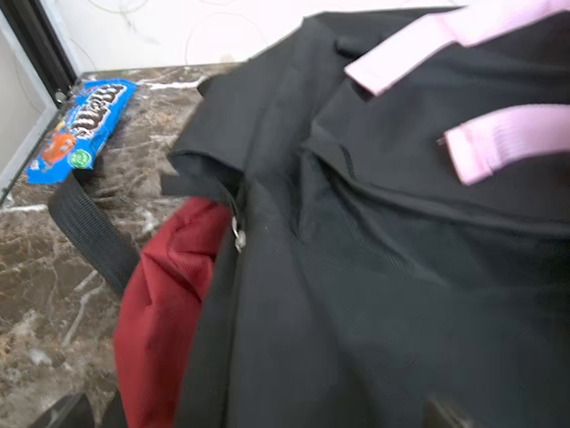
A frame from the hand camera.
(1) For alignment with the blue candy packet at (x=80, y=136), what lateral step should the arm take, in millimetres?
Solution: That's 149 millimetres left.
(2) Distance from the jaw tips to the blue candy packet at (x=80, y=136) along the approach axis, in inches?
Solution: About 8.9 inches.
